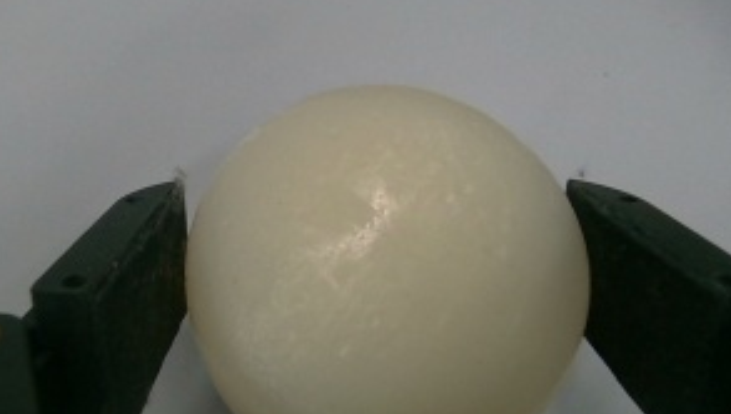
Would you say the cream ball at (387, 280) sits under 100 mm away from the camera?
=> yes
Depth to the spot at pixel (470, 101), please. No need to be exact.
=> 142 mm
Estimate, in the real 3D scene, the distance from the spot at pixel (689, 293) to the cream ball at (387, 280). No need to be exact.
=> 38 mm
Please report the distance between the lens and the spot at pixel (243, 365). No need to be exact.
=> 73 mm
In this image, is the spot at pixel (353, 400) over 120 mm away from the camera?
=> no
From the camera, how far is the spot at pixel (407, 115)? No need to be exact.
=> 85 mm
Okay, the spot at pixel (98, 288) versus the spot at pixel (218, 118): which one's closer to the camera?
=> the spot at pixel (98, 288)
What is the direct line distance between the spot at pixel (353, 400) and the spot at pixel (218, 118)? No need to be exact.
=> 86 mm
